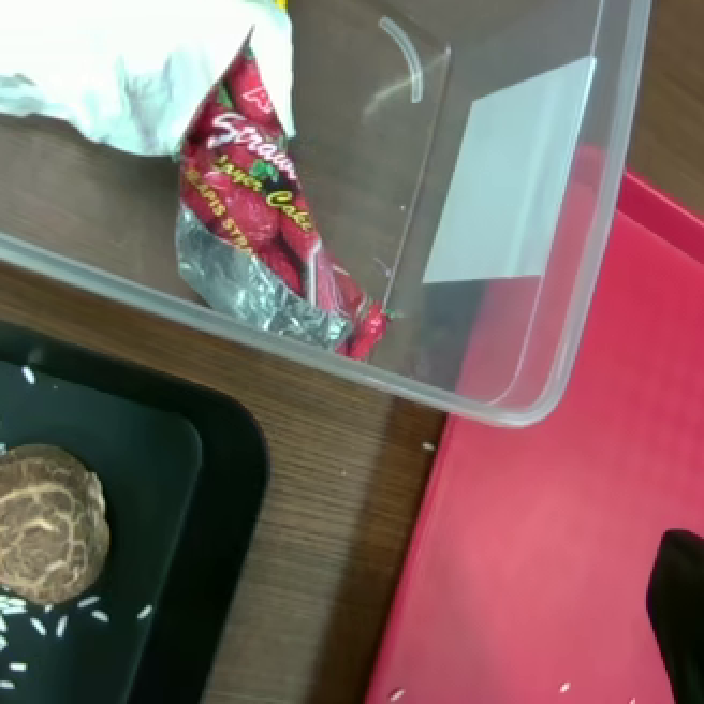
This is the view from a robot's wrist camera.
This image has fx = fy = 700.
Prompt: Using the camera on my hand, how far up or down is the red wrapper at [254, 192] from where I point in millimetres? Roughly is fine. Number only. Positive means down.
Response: -14

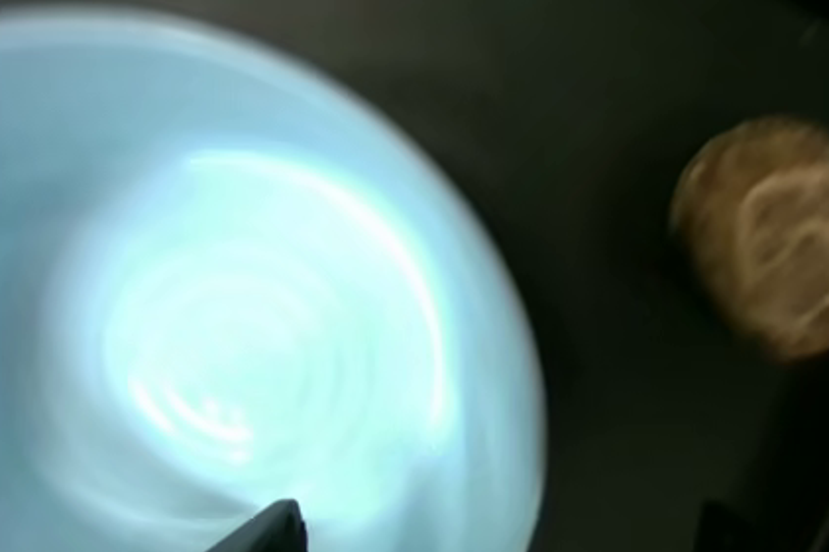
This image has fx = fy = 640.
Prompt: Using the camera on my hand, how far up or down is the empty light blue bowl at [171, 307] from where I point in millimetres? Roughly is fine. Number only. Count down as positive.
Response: -14

